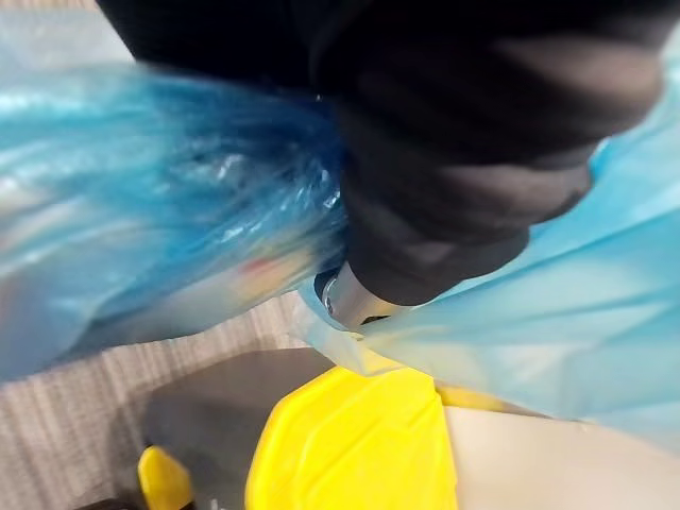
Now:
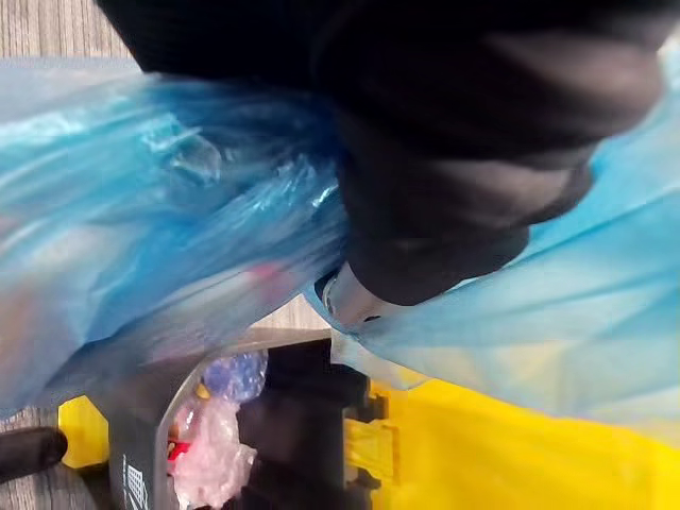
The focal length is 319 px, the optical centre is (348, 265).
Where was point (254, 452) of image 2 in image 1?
hidden
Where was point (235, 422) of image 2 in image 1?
hidden
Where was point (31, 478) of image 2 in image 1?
out of view
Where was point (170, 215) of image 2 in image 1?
moved
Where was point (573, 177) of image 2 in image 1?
on the gripper
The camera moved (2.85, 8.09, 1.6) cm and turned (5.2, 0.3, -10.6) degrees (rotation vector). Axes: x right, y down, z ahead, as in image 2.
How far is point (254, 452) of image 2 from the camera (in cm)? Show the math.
Same point in image 1: hidden, so can't triangulate
Depth by eye ≈ 55.2 cm
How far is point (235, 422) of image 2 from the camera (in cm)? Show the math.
Same point in image 1: hidden, so can't triangulate
Depth by eye ≈ 55.9 cm
